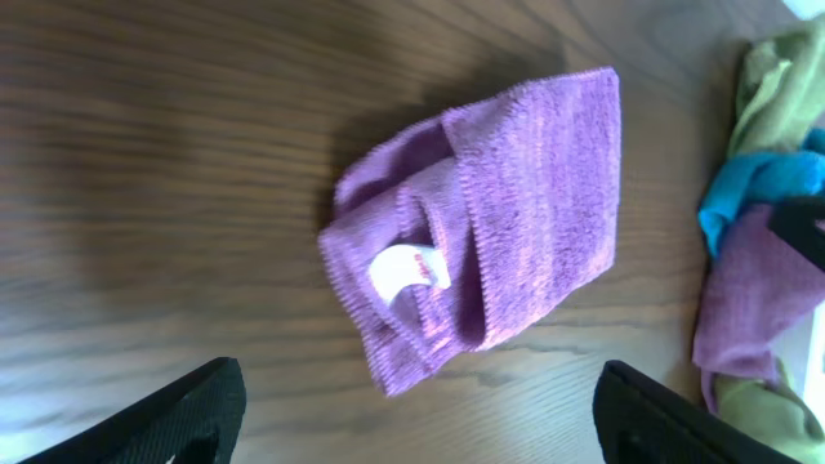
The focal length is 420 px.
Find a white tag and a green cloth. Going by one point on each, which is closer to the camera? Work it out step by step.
White tag: at (407, 264), depth ≈ 17.1 cm
Green cloth: at (768, 413), depth ≈ 40.5 cm
Compare the depths: 17.1 < 40.5
Closer: white tag
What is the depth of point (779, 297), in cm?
39.5
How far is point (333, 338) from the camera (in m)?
0.19
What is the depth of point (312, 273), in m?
0.18
